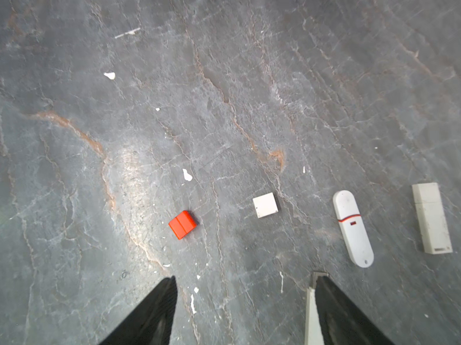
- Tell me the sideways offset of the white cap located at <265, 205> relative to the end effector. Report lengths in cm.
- Right by 1.5 cm
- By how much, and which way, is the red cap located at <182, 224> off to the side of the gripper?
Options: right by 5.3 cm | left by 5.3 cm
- left by 5.3 cm
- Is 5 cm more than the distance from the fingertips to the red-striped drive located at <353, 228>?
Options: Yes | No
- No
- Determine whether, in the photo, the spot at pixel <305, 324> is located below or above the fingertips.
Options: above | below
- below
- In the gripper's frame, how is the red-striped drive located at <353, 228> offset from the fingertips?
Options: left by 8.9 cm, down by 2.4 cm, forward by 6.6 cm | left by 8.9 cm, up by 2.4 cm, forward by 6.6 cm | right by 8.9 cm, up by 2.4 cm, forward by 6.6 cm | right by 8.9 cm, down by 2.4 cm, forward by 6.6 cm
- right by 8.9 cm, down by 2.4 cm, forward by 6.6 cm
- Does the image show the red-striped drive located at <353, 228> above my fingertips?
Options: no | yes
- yes
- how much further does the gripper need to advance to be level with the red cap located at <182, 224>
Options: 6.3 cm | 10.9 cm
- 6.3 cm
